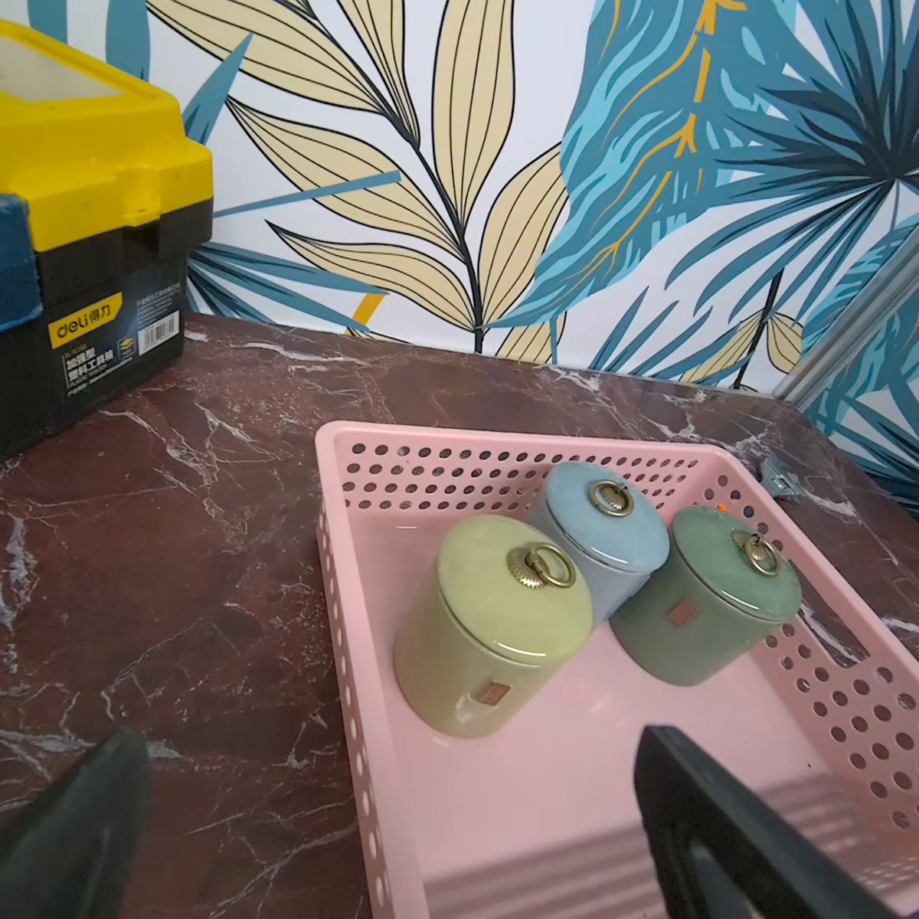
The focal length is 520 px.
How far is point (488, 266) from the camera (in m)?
0.56
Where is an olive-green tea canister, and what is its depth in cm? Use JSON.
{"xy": [496, 623], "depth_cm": 23.0}
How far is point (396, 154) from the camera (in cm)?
46.8
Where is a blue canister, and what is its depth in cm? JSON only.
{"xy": [588, 511], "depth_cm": 29.6}
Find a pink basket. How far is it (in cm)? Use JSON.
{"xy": [502, 825], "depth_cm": 25.8}
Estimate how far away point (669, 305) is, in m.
0.65
